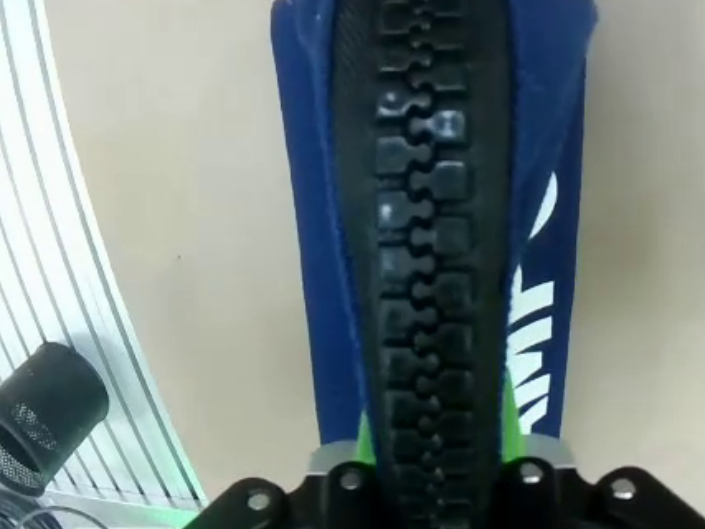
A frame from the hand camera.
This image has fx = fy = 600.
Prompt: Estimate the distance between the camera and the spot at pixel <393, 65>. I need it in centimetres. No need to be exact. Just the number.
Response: 7

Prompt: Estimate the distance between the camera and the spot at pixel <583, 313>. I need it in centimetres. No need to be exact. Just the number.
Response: 18

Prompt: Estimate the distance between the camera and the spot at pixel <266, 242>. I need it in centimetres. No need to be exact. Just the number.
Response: 20

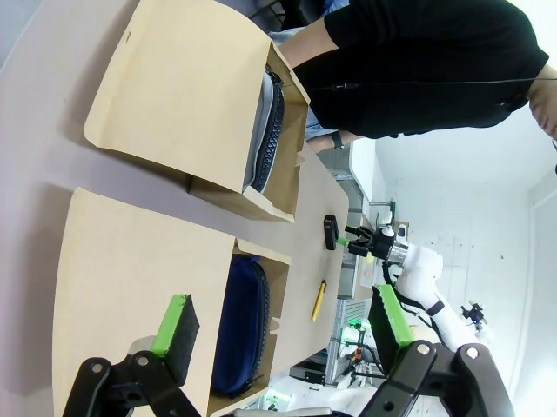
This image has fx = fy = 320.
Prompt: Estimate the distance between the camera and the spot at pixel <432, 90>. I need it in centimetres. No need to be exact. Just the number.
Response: 60

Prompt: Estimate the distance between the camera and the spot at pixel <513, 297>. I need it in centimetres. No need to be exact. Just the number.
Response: 292

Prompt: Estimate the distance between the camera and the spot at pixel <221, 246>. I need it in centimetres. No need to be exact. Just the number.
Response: 36

